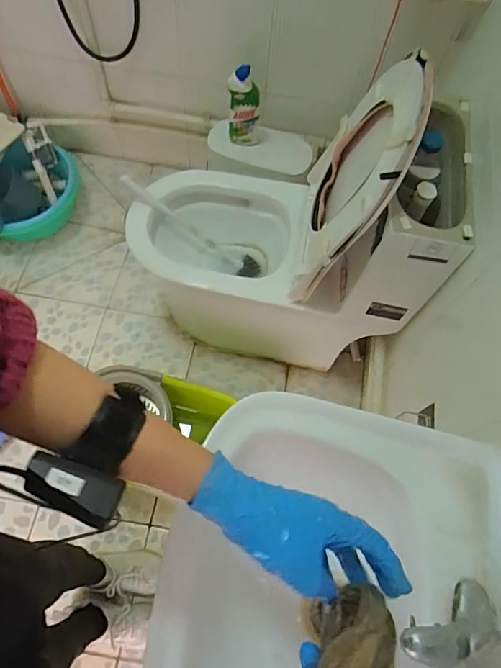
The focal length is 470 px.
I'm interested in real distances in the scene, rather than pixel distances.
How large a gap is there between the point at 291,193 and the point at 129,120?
623 millimetres

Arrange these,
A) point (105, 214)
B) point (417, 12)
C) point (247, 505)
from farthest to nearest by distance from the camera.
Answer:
point (105, 214), point (417, 12), point (247, 505)

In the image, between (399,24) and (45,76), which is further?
(45,76)

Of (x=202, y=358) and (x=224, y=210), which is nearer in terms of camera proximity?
(x=224, y=210)

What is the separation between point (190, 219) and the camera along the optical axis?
1.21 metres

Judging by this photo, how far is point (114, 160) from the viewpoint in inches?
62.69

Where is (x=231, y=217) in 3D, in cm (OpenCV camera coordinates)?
(-5.0, -30.7, 122.4)

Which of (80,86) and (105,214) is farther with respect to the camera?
(105,214)

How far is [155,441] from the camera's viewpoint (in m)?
0.35

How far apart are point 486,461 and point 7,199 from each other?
4.928 ft

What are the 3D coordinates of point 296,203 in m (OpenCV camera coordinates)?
(0.116, -0.332, 1.187)

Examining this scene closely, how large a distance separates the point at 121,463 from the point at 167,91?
129.5 cm

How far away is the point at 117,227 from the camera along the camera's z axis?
5.127 ft

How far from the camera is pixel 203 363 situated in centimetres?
135.7

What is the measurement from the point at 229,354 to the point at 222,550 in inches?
33.98

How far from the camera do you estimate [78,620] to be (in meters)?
0.98

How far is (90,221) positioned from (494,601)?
147.7 cm

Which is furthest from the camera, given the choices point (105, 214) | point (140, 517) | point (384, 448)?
point (105, 214)

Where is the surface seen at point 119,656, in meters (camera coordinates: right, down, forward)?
(-0.299, 0.738, 1.069)

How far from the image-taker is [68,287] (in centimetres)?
146.9

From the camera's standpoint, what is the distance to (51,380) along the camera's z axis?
34.1 cm

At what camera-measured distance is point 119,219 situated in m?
1.57

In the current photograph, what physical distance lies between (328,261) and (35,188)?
110.0 centimetres
